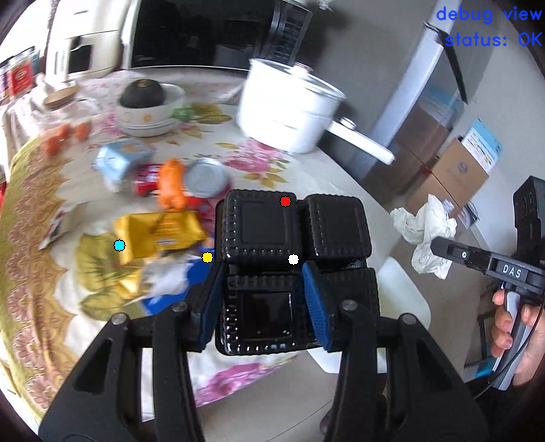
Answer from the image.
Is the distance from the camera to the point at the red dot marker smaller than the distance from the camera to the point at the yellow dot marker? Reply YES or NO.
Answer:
YES
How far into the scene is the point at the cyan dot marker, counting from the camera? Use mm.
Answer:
217
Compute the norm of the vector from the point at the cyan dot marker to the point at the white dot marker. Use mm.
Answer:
224
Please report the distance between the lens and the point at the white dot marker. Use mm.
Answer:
113
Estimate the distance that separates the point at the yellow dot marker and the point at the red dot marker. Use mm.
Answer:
145
